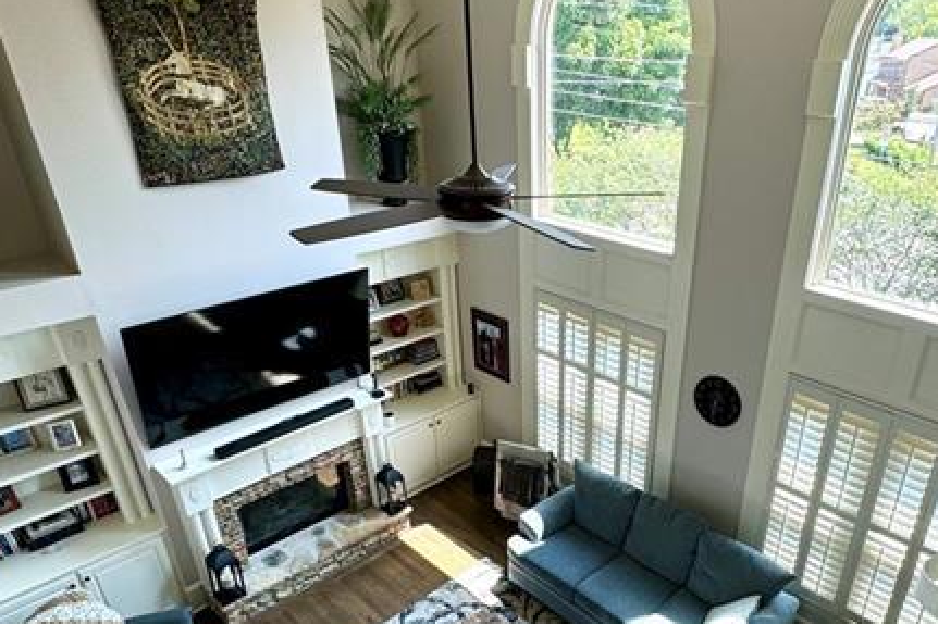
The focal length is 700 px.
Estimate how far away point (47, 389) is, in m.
4.328
